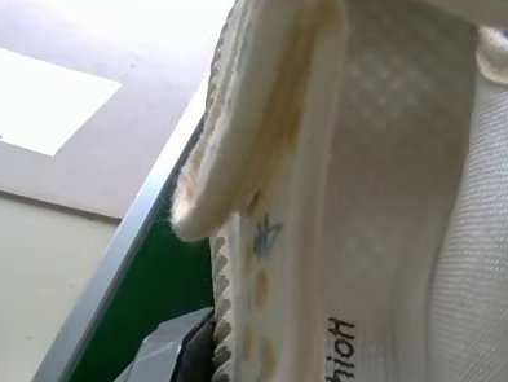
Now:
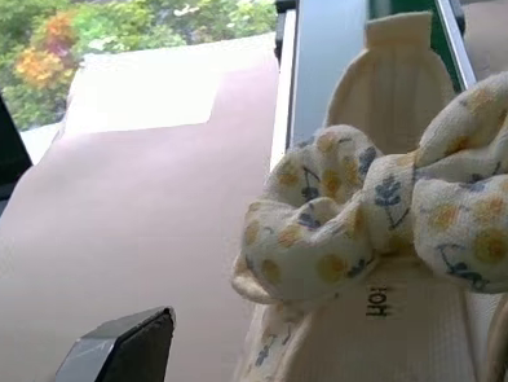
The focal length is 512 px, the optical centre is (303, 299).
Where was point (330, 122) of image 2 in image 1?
out of view
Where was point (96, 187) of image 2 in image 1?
out of view
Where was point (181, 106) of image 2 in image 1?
out of view
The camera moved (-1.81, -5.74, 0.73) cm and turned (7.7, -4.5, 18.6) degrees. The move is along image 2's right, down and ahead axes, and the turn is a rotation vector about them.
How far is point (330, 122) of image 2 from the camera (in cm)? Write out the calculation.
Match in image 1: out of view, so can't triangulate
Estimated depth ~ 14.9 cm
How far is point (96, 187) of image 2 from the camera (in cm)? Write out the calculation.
Match in image 1: out of view, so can't triangulate
Estimated depth ~ 37.6 cm
